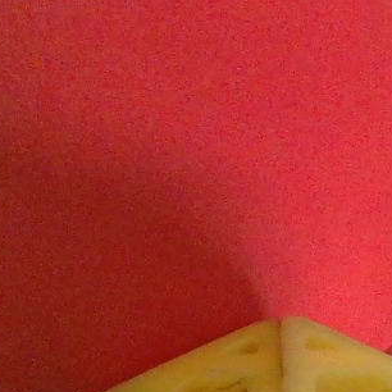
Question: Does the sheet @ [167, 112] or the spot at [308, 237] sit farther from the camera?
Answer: spot at [308, 237]

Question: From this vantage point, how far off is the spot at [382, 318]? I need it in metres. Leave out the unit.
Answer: 0.120

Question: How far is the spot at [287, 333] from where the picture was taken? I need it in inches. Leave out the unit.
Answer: 3.3

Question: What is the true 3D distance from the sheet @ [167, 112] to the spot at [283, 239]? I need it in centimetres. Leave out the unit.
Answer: 3.5

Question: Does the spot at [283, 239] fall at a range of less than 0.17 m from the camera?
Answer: Yes

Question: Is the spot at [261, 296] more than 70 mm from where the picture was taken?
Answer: Yes

